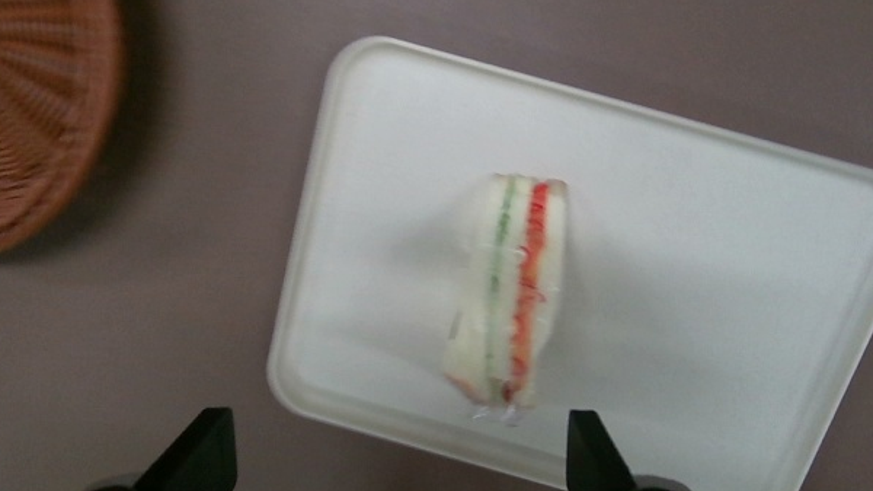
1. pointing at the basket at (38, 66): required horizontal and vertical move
25.1 centimetres to the left and 12.6 centimetres up should do it.
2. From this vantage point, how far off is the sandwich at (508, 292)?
About 31.6 centimetres.
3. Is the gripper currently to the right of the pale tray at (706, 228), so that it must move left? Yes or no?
no
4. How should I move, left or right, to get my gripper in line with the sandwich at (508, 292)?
Looks like right.
